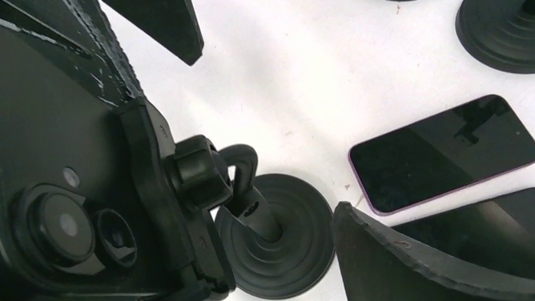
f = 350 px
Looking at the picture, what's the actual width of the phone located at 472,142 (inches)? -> Maybe 2.7 in.
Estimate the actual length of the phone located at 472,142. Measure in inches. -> 5.9 in or so.
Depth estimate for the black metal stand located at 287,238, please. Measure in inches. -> I'd estimate 12.0 in.
